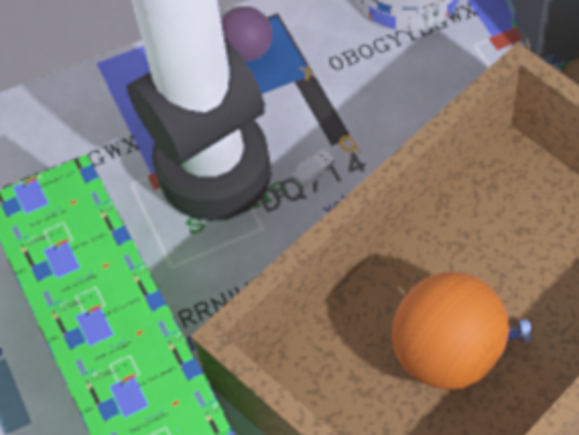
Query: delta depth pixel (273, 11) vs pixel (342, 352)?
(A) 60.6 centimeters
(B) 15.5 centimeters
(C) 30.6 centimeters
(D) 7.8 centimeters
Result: (B)
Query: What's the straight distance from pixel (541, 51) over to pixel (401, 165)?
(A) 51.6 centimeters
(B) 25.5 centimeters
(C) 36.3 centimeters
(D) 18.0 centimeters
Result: (D)
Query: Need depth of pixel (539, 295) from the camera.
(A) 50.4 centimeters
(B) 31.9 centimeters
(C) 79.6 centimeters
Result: (C)
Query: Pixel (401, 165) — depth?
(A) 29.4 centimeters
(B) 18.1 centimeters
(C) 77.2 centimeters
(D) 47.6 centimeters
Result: (C)
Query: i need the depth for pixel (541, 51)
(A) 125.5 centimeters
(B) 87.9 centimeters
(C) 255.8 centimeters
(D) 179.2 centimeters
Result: (B)
